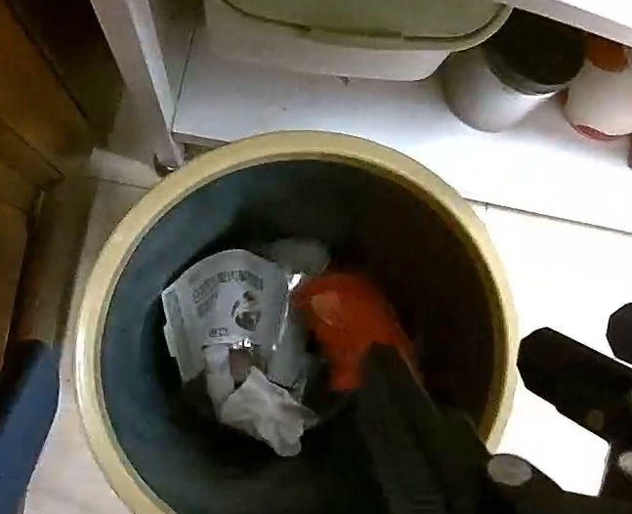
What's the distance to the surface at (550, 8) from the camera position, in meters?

0.172 meters.

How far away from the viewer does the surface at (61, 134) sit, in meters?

0.383 meters.

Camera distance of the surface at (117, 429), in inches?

11.2 inches.

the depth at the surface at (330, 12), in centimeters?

28.1 centimeters.

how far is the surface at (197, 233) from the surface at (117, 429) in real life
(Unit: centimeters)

16.7 centimeters.

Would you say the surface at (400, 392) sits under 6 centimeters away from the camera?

No.

